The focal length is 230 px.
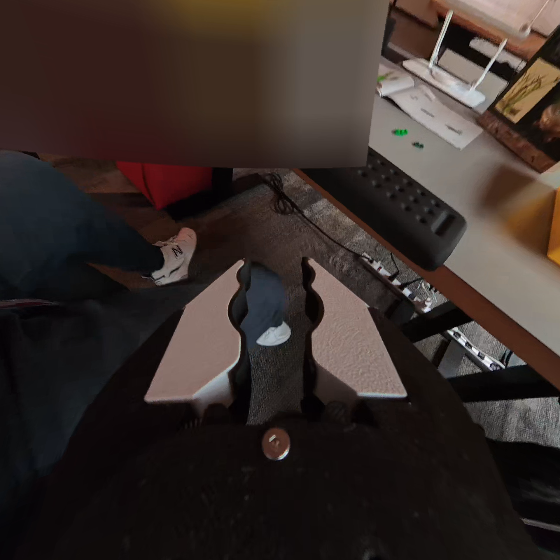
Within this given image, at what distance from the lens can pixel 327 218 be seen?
1.329 m

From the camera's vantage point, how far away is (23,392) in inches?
7.53

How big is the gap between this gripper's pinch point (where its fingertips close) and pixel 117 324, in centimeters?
21.4

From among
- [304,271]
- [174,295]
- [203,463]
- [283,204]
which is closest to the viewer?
[203,463]

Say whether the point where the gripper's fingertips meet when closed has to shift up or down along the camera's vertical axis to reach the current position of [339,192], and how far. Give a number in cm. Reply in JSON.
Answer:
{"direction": "up", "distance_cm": 9.0}

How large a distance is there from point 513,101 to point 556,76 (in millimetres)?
61

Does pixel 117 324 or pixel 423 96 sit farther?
pixel 423 96

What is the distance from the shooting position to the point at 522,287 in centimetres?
27.4

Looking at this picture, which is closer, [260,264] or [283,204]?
[260,264]

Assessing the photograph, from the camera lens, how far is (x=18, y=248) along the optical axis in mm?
290

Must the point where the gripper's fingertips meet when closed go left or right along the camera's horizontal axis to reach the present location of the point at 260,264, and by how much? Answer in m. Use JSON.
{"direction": "left", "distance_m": 0.032}

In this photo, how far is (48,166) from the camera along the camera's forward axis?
1.127ft

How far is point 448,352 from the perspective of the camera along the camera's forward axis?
1.031 m

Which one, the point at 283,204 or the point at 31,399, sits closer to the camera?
the point at 31,399

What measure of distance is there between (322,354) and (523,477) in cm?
55.6

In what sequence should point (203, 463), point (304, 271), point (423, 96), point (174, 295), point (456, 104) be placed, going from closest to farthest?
point (203, 463) → point (304, 271) → point (174, 295) → point (423, 96) → point (456, 104)

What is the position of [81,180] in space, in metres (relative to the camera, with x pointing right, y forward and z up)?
(-0.892, 1.055, 0.448)

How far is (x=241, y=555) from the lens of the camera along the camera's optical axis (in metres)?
0.037

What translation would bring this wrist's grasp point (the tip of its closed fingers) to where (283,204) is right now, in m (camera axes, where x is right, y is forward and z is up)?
(0.022, 1.142, 0.406)

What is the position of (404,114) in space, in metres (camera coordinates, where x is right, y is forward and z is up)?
(0.248, 0.467, 0.329)

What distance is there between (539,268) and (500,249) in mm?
55

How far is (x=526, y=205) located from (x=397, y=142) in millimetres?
237

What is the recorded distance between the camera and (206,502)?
42 millimetres

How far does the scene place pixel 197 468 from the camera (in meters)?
0.047

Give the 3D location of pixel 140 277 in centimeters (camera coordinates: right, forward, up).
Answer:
(-53.1, 89.6, 0.8)

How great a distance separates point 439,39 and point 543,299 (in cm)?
73.6

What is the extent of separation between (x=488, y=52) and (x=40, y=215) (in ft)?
7.273
